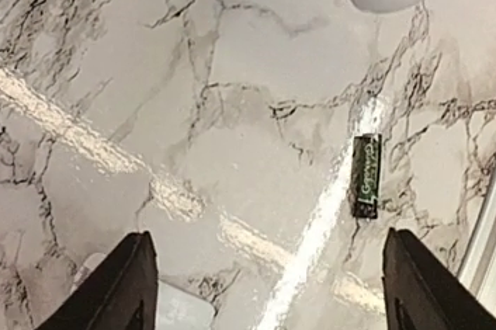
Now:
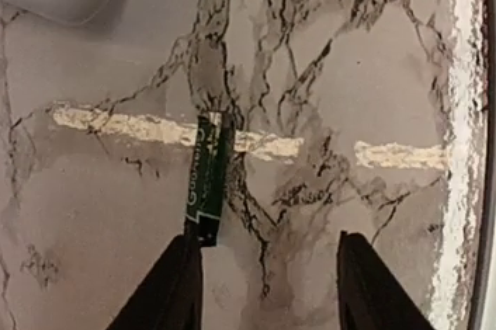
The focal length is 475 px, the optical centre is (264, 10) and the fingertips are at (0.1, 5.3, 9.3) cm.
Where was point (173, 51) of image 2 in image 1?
[346, 90]
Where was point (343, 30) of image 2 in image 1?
[435, 122]
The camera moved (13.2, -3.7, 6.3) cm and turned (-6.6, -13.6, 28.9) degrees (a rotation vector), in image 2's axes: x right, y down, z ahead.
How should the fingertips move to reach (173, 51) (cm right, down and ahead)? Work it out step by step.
In image 1: (346, 90)
Lens distortion: small
Corrected for the turn = (346, 90) rotated by (6.6, 13.6, -28.9) degrees = (481, -42)
Shift in x = 481 - 173 = 308 px
Pixels from centre = 481 - 264 = 217 px
Depth = (focal length × move right - pixels from centre × move ahead) / shift = (475 × 13.2 - 217 × 6.3) / 308 = (6270 - 1367.1) / 308 = 4902.9 / 308 = 15.9 cm
Right of the camera = (x - centre x) × depth / focal length = (173 - 264) × 15.9 / 475 = -3.0 cm
Down from the camera = (y - centre y) × depth / focal length = (51 - 10) × 15.9 / 475 = 1.4 cm
From the fingertips = (right, down, depth) - fingertips = (-3.0, 1.4, 15.9) - (0.1, 5.3, 9.3) = (-3.1, -3.9, 6.6) cm
If I closed now, would that point be between the fingertips? no
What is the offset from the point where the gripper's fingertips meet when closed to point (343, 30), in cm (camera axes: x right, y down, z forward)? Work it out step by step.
In image 1: (435, 122)
Lens distortion: too large to triangulate
Depth by eye ≈ 15.1 cm
Right of the camera = (x - centre x) × depth / focal length = (343 - 264) × 15.1 / 475 = 2.5 cm
Down from the camera = (y - centre y) × depth / focal length = (30 - 10) × 15.1 / 475 = 0.6 cm
From the fingertips = (right, down, depth) - fingertips = (2.5, 0.6, 15.1) - (0.1, 5.3, 9.3) = (2.4, -4.7, 5.8) cm
If I closed now, would that point be between the fingertips? no
